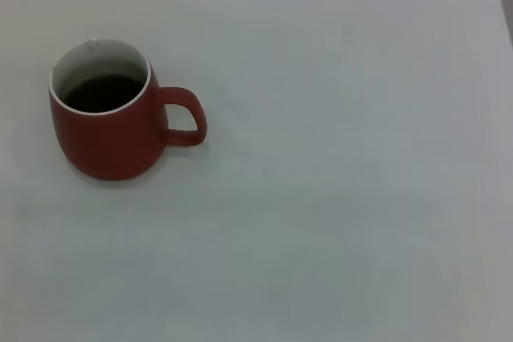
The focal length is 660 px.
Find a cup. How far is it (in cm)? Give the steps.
Position in the image: (108, 136)
Endpoints: (87, 41), (151, 166)
Apparent span = √((151 − 87)² + (166 − 41)²) = 140 px
True span ≈ 11.5 cm
Distance = focal length × true span ÷ apparent span = 660 × 11.5 ÷ 140 = 54.2 cm
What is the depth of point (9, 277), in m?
0.535
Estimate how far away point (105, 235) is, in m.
0.552
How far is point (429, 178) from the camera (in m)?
0.571
